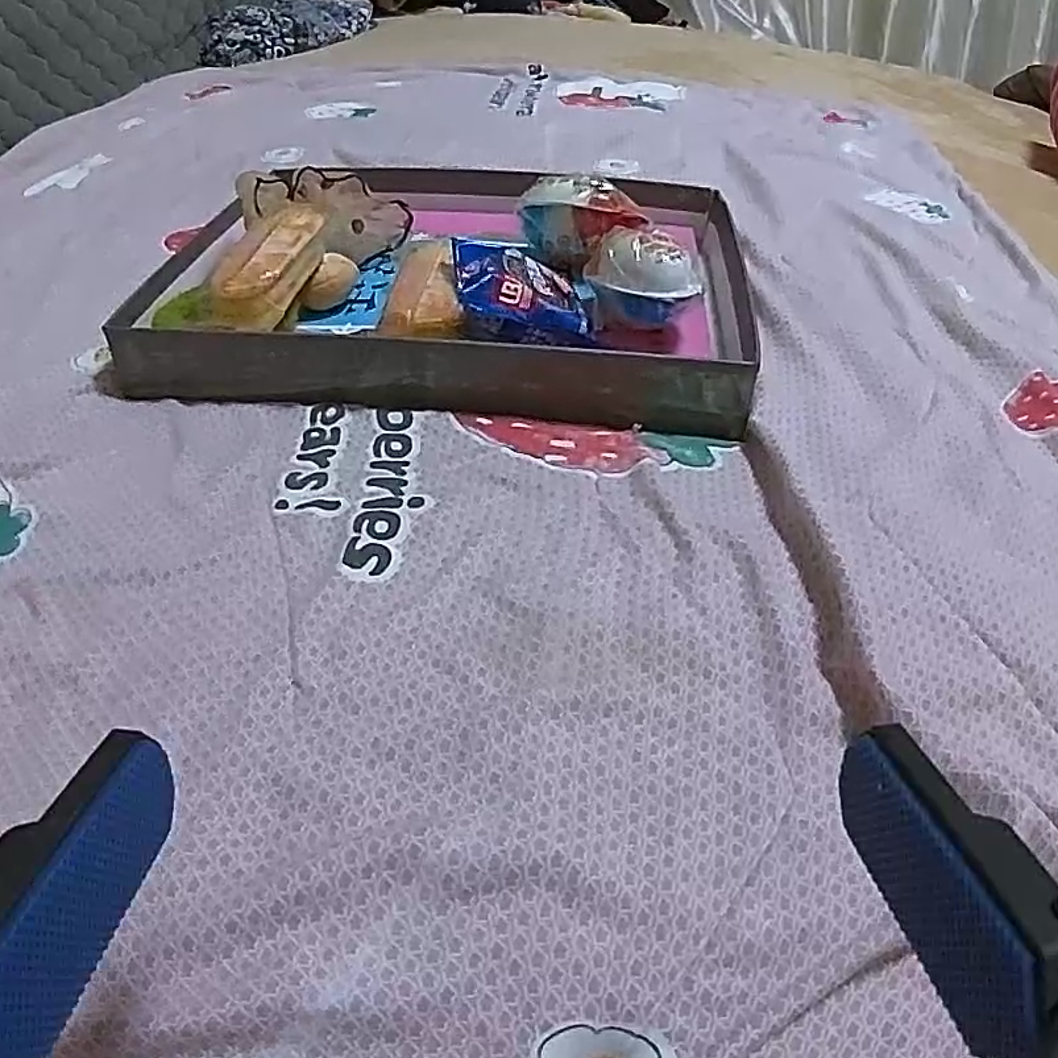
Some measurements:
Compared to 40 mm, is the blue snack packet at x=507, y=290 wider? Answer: yes
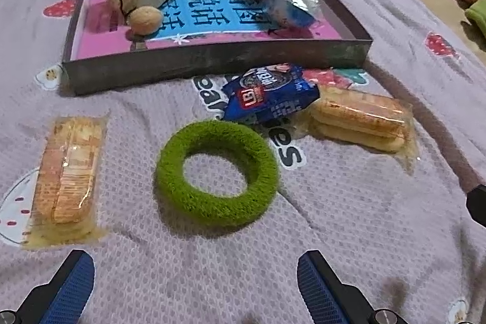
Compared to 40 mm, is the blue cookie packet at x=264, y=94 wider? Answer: yes
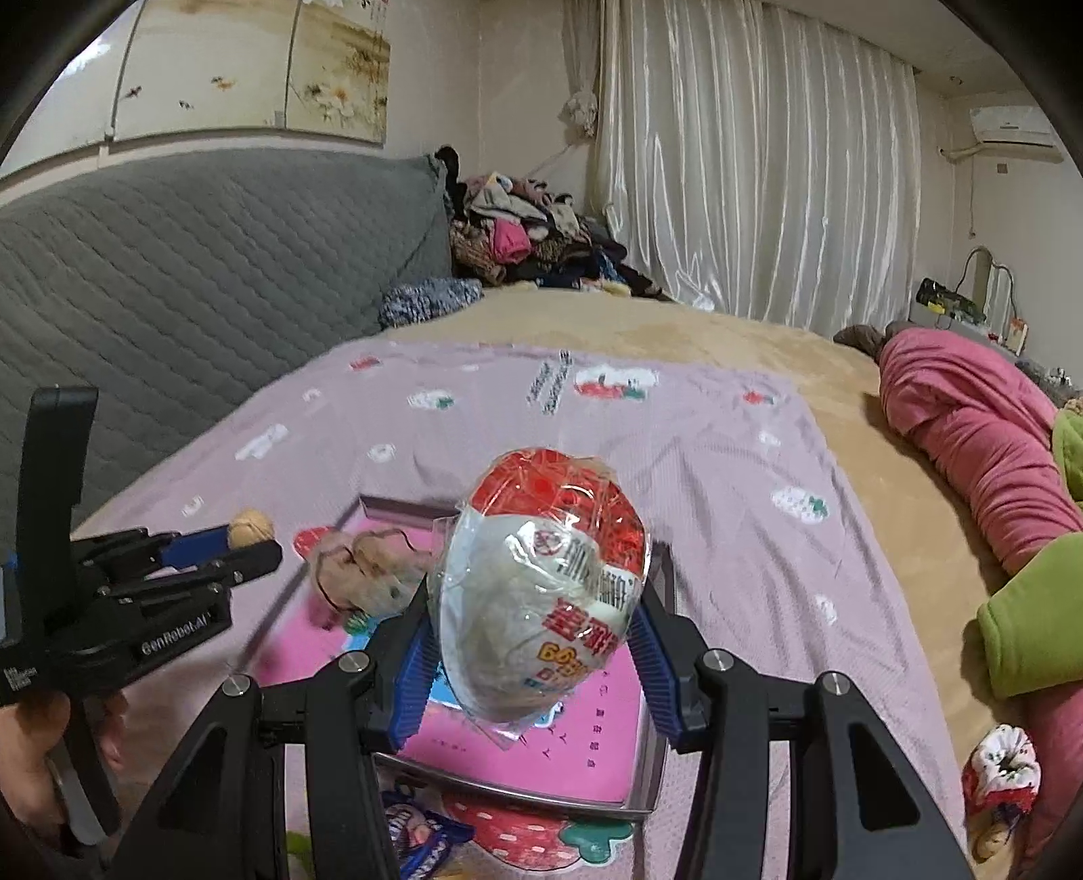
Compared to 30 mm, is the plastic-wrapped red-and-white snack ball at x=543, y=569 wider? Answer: yes
